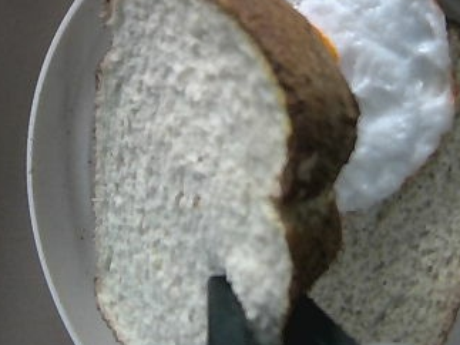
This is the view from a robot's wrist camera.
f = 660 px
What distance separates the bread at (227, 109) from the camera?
The range from the camera to the bread at (227, 109) is 13.7 centimeters.
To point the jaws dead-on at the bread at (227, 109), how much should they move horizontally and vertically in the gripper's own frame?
Getting the TCP in line with the bread at (227, 109) takes 0.9 centimeters left and 5.4 centimeters up.
